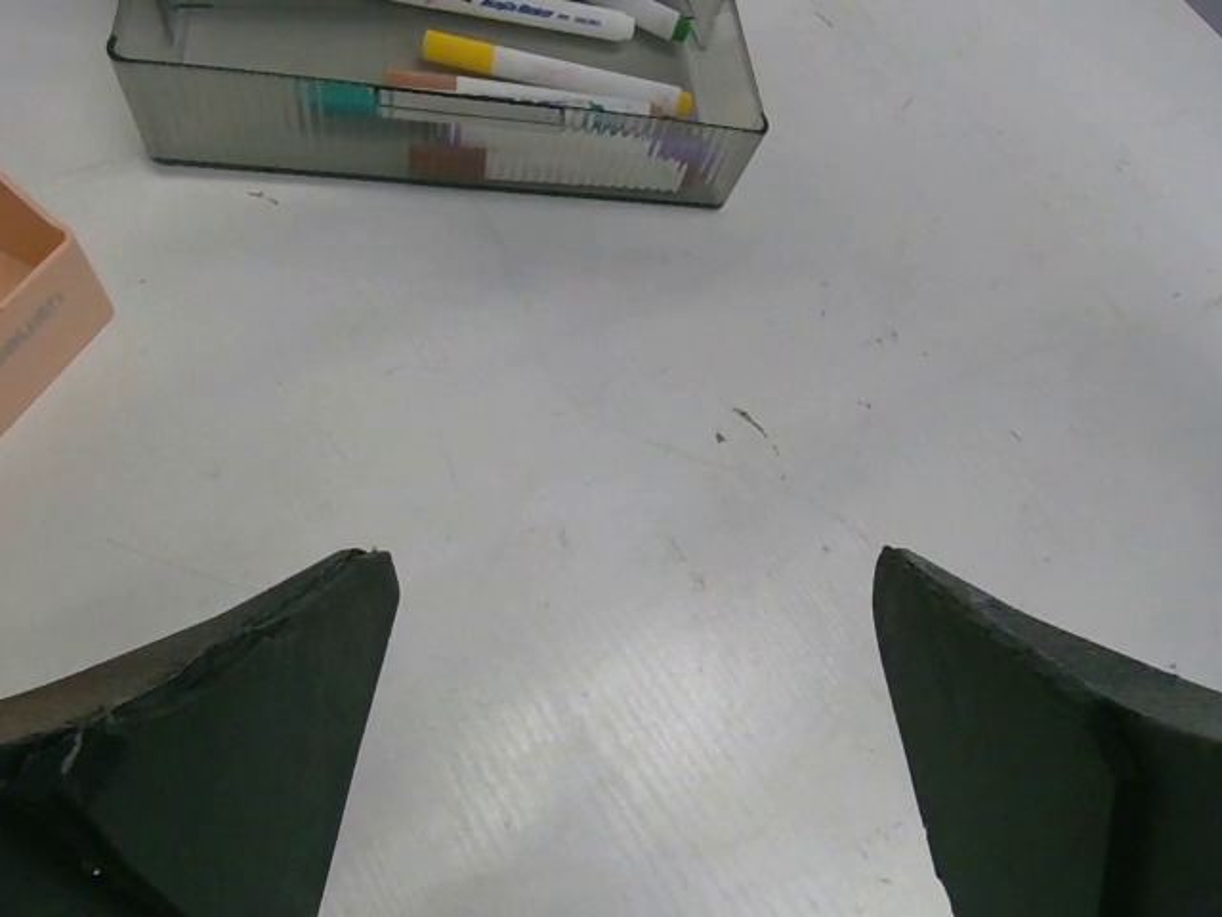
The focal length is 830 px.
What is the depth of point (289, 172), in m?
0.335
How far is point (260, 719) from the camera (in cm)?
9.9
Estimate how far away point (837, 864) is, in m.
0.278
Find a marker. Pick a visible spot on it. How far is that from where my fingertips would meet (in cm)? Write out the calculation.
Where the fingertips would meet: at (630, 569), depth ≈ 14.9 cm
Marker: at (455, 52), depth ≈ 36.1 cm
Forward = object depth − fingertip depth = 36.1 − 14.9 = 21.2 cm
Right of the fingertips ≈ -7.9 cm
Down from the fingertips ≈ -20.0 cm
Distance = √(forward² + right² + down²) = √(21.2² + (-7.9)² + (-20.0)²) = 30.2 cm
